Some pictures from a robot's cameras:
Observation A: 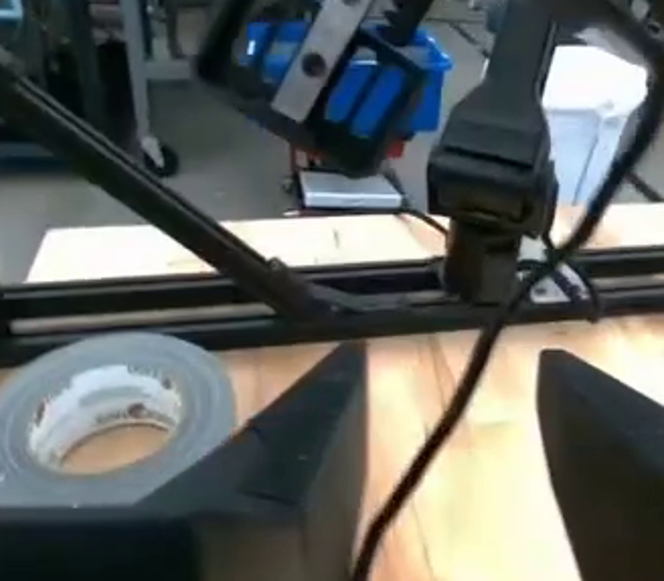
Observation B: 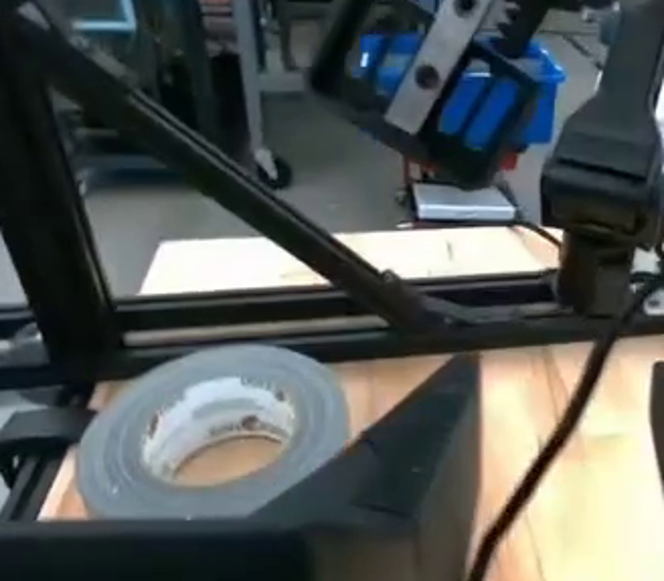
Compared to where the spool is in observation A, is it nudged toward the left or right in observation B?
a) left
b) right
b
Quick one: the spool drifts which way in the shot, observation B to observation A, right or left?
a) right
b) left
b
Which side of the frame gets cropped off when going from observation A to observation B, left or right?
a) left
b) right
b
